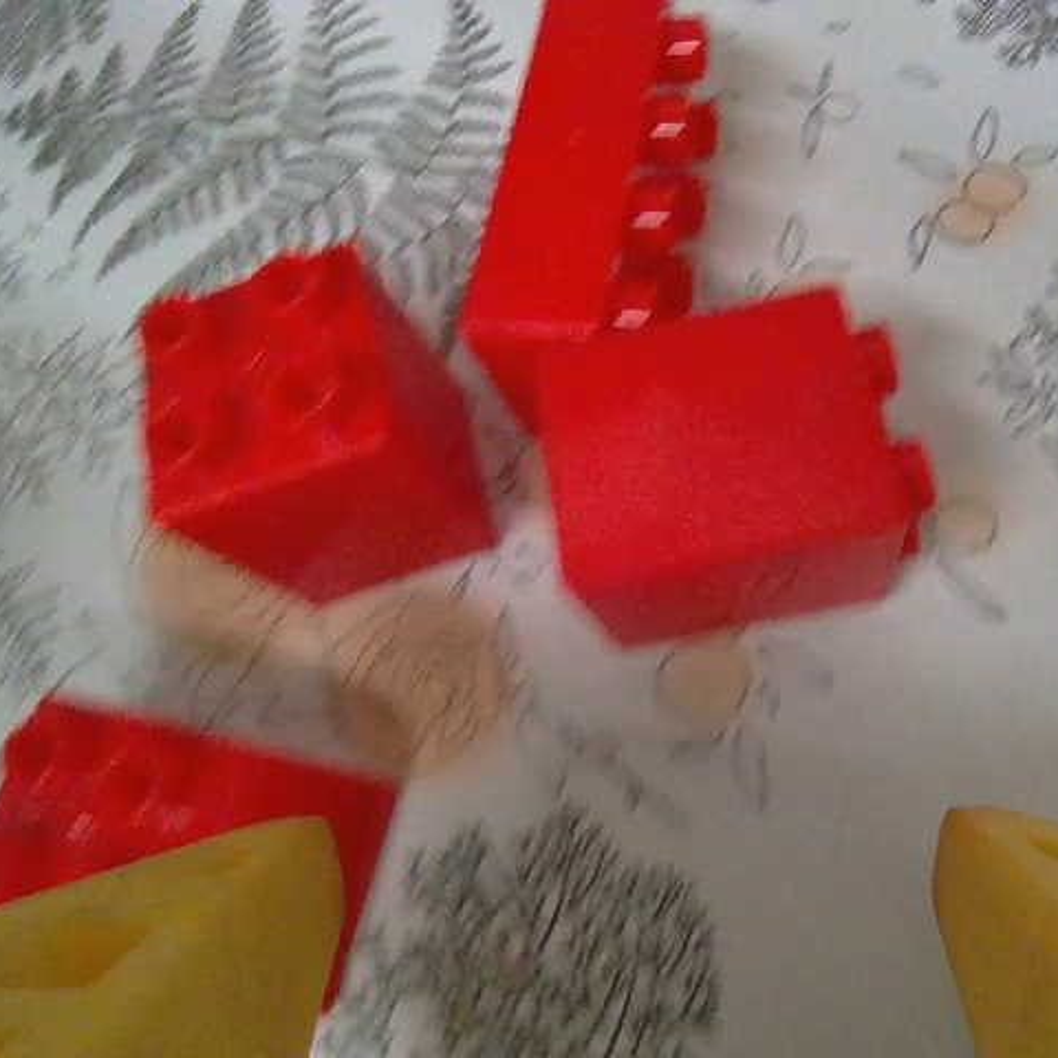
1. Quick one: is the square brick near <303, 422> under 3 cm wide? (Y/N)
N
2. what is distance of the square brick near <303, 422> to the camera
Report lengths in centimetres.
9.9 cm
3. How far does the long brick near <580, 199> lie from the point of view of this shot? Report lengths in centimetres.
11.4 cm
